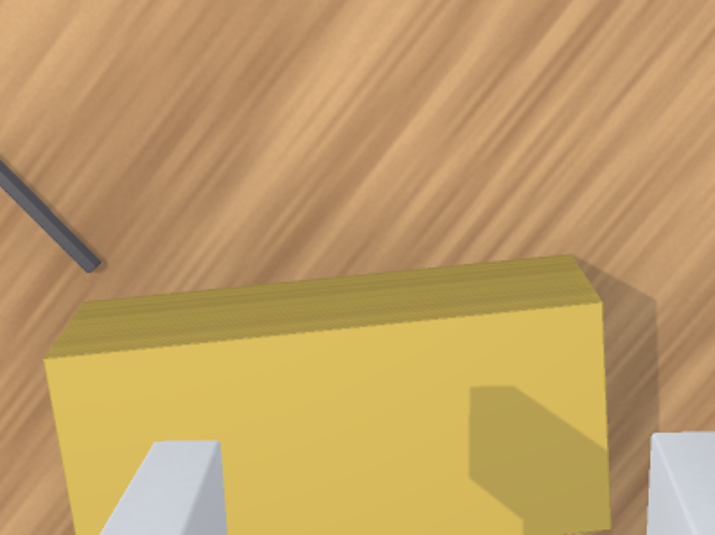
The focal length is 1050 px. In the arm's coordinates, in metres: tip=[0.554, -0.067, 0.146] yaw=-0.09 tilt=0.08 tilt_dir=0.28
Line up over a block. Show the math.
Block: pixel (351, 408)
Spot straight below the gripper: (399, 239)
Offset right in the picture: about -0.009 m
Offset up in the picture: about -0.020 m
Picture right, in the arm's axes = (cos(yaw), sin(yaw)) = (cos(-0.09), sin(-0.09)) = (0.996, -0.090)
Picture up, in the arm's axes = (-sin(yaw), cos(yaw)) = (0.090, 0.996)
Move = offset right * picture right + offset up * picture up = -0.009 * (0.996, -0.090) + (-0.020) * (0.090, 0.996) = (-0.011, -0.019) m
Target = tip + move = (0.554, -0.067) + (-0.011, -0.019) = (0.543, -0.086) m
Distance to move = sqrt((-0.011)^2 + (-0.019)^2) = 0.022 m
Lined up before moving (within 0.02 m)? 0.022 >= 0.02, so no
